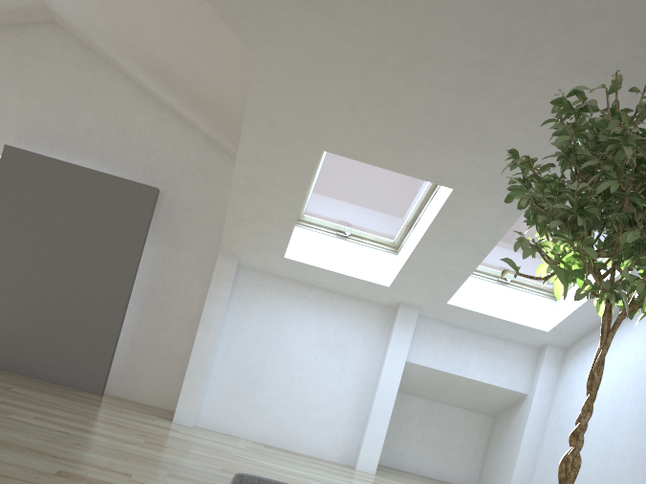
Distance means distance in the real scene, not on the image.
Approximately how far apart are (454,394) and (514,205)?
3.13 m

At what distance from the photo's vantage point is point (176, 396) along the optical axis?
905cm

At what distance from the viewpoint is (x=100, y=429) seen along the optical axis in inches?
253

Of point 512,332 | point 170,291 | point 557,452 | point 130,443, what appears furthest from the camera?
point 170,291

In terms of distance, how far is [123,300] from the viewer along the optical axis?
880 cm

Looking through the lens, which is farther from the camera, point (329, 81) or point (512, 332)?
point (512, 332)

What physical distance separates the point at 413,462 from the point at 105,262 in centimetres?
398

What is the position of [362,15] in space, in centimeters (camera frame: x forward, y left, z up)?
(523, -23, 133)

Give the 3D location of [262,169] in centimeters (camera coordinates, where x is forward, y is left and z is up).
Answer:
(687, 48, 57)

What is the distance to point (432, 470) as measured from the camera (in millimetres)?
9251

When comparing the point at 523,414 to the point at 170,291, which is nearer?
the point at 523,414

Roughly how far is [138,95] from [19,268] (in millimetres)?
2243

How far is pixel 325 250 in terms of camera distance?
8140mm

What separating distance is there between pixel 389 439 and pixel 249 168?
3.86 m

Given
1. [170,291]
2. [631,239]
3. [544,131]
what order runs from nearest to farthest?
[631,239]
[544,131]
[170,291]

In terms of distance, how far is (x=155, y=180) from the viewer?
9280mm

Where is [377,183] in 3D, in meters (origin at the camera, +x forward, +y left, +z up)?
(7.40, -0.47, 0.49)

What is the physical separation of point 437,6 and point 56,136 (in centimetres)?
545

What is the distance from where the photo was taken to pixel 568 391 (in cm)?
817

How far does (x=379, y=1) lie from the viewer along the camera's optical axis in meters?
5.10

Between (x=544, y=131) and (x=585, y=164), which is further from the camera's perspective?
(x=544, y=131)

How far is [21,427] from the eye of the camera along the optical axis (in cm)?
560

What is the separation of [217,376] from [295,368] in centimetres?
78
